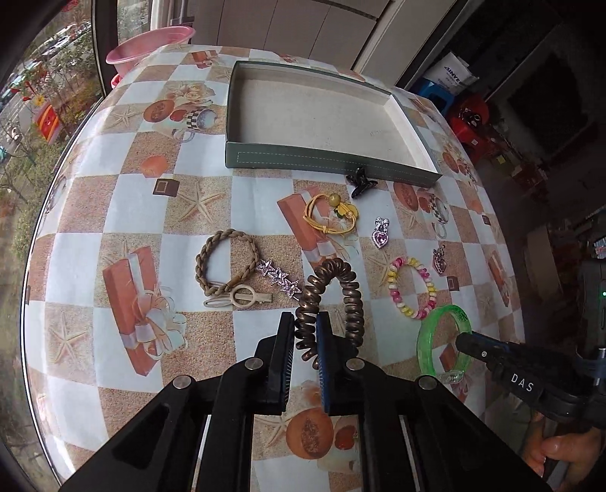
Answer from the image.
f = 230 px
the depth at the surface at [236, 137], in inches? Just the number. 9.2
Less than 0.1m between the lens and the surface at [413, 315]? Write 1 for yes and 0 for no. 0
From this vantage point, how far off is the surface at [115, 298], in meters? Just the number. 0.142
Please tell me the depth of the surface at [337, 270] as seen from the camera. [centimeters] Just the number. 12.7
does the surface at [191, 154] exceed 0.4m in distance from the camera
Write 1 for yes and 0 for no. 0
